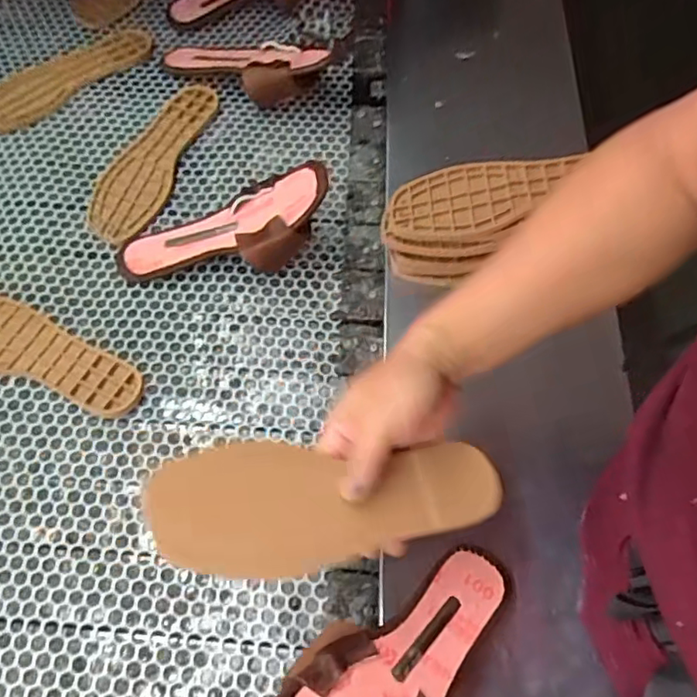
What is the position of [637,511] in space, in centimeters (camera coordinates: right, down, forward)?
(16.6, 9.6, 33.3)

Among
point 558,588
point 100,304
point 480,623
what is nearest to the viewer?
point 480,623

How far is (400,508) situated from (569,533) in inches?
8.26

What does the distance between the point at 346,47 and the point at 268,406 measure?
0.553 metres

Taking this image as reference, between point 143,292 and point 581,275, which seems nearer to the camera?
point 581,275

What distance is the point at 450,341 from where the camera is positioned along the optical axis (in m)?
0.400

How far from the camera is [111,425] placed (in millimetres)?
537

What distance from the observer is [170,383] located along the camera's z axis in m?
0.568

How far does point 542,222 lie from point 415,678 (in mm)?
327

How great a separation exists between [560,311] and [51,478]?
46.6cm

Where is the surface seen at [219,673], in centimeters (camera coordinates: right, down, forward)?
(-10.9, 27.4, 43.7)

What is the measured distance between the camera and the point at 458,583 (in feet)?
1.491

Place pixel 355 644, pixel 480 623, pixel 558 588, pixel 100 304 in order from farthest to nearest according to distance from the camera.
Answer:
pixel 100 304
pixel 558 588
pixel 480 623
pixel 355 644

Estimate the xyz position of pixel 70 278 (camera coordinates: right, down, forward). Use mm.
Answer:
(-318, -78, 621)

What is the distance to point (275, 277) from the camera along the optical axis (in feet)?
2.108

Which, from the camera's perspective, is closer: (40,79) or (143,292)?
(143,292)

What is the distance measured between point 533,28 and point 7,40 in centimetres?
76.1

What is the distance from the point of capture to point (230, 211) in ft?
2.080

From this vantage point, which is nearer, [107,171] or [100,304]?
[100,304]

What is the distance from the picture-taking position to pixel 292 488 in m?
0.351

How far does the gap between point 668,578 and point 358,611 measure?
0.264 metres

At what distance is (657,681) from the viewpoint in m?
0.290

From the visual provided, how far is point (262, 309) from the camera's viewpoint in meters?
0.620
